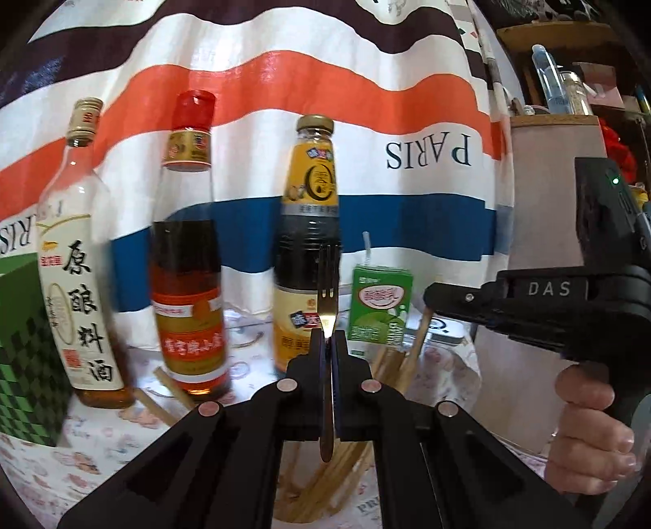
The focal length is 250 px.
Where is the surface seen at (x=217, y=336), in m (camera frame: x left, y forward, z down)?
(0.084, 0.181, 0.051)

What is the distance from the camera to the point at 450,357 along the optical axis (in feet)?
1.00

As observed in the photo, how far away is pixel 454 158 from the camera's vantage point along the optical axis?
202mm

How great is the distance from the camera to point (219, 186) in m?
0.20

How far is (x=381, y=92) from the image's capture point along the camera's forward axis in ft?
0.78

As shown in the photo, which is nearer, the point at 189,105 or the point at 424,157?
the point at 189,105

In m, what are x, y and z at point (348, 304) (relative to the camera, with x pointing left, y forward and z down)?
(-0.027, 0.271, 0.035)

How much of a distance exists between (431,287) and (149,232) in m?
0.21

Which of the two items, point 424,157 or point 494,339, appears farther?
point 494,339

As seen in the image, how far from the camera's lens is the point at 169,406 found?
0.16 metres

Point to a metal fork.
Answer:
(327, 294)

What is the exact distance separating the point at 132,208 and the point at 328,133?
0.565 feet

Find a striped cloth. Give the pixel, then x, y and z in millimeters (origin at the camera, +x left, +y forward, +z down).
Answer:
(406, 102), at (-100, 242, -206)

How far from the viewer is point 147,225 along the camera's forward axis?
0.16 metres

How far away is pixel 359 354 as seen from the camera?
0.890ft

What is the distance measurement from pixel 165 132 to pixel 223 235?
10.6 cm

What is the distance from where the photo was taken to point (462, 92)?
7.24 inches

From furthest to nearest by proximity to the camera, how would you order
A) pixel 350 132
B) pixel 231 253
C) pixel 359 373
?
pixel 350 132 > pixel 231 253 > pixel 359 373

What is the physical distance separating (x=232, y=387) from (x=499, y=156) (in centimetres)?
44.0
